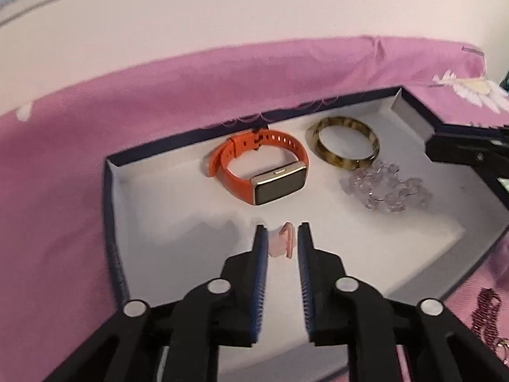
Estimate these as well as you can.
Width across the orange smart watch, please. In mm, please. A rough figure will do. Digits only. 69
